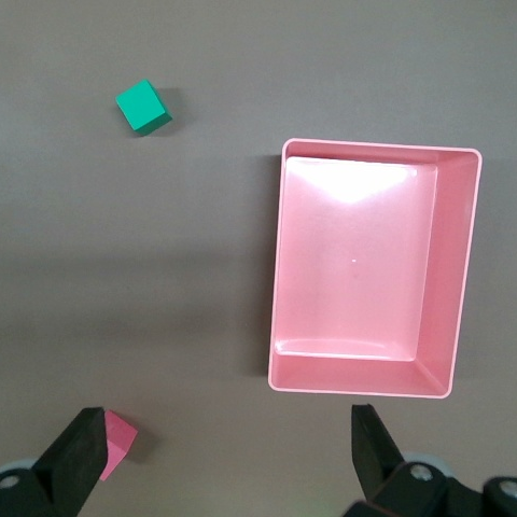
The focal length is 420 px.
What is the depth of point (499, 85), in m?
0.575
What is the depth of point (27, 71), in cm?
57.9
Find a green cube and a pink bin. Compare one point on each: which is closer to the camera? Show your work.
Green cube: at (140, 105), depth ~ 53.7 cm
Pink bin: at (377, 215), depth ~ 60.7 cm
Compare the depths: 53.7 < 60.7
Closer to the camera: green cube
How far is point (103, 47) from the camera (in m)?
0.573
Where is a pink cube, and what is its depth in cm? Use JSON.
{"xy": [121, 433], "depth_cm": 63.7}
